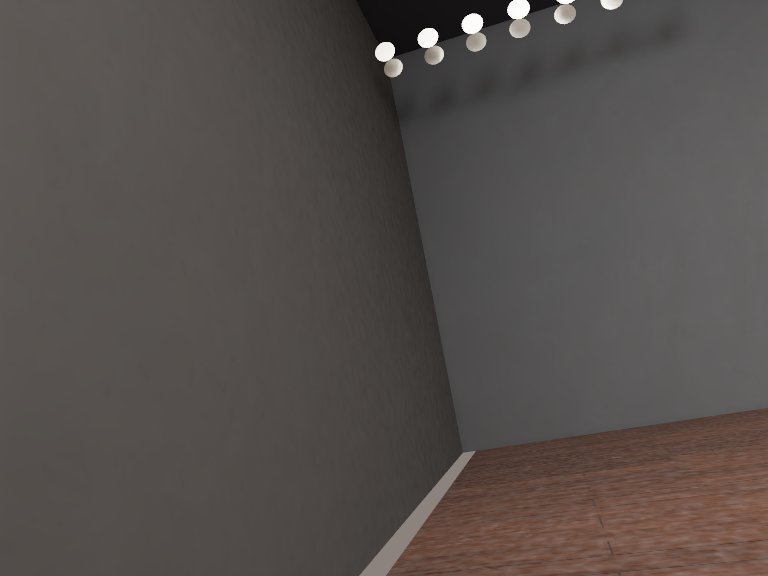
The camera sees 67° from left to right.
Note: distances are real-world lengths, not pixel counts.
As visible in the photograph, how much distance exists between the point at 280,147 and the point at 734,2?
402.6cm

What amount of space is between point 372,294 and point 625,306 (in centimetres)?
228.9

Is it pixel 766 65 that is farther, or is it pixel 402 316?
pixel 766 65

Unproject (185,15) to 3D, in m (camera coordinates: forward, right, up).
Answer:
(1.587, -0.540, 0.742)

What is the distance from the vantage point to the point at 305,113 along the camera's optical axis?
2.44 meters

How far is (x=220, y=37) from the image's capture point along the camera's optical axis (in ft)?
5.83

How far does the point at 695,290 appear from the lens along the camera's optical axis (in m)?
4.14

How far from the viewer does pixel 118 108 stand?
3.971 ft

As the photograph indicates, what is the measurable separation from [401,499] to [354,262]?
108.0cm

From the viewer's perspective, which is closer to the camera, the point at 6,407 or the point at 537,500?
the point at 6,407

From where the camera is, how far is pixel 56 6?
3.588 ft

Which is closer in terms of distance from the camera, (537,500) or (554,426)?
(537,500)

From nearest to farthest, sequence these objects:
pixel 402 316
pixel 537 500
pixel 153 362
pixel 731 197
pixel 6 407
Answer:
pixel 6 407
pixel 153 362
pixel 537 500
pixel 402 316
pixel 731 197

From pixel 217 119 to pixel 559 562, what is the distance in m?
1.62

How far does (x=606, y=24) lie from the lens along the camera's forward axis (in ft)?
14.83

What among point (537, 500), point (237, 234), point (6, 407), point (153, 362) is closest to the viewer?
point (6, 407)

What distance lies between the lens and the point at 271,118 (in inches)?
80.58

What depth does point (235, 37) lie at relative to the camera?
189.0 centimetres

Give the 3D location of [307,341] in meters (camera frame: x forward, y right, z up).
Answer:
(1.928, -0.253, -0.177)

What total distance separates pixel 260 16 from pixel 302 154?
0.52 metres

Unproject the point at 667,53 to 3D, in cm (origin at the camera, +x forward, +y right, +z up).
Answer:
(437.7, 212.8, 176.0)

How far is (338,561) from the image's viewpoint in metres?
1.79

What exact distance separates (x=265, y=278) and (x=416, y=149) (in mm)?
3342
